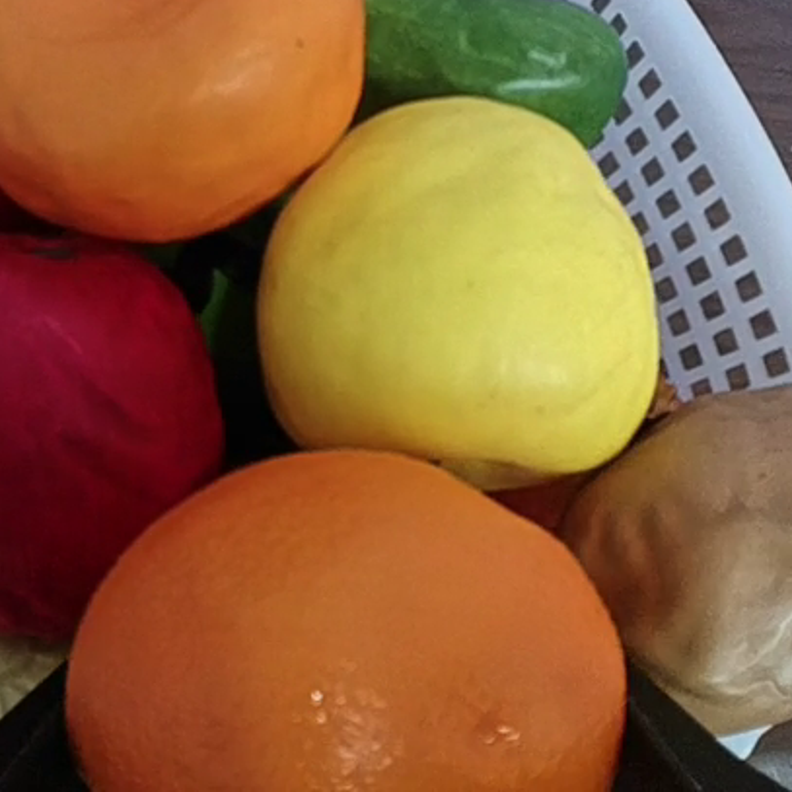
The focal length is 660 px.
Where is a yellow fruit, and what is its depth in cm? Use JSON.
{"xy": [460, 304], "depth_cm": 8.8}
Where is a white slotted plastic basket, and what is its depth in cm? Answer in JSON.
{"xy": [754, 314], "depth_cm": 14.5}
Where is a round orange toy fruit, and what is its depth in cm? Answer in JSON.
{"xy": [337, 621], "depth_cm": 5.9}
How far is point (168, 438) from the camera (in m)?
0.10
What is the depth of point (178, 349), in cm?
10.3
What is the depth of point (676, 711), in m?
0.07
